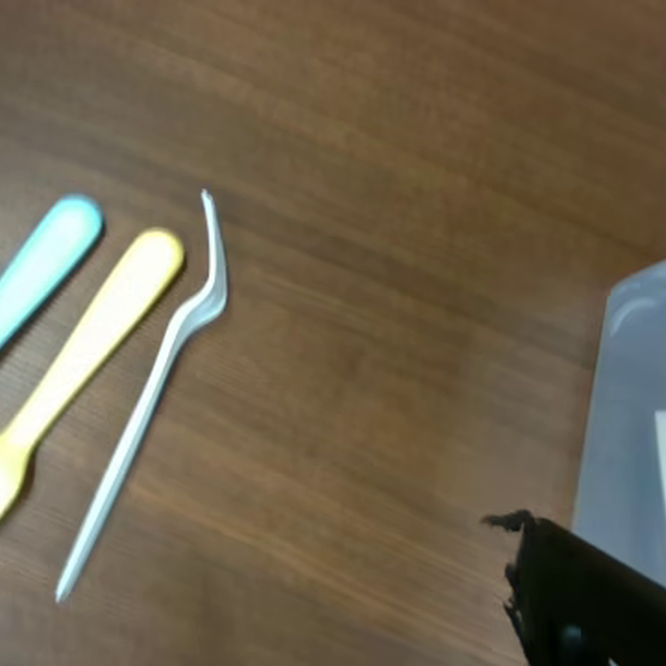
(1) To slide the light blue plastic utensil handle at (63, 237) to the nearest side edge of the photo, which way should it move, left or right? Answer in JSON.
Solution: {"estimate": "left"}
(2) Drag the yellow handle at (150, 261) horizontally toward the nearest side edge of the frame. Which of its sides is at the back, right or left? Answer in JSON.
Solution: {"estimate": "right"}
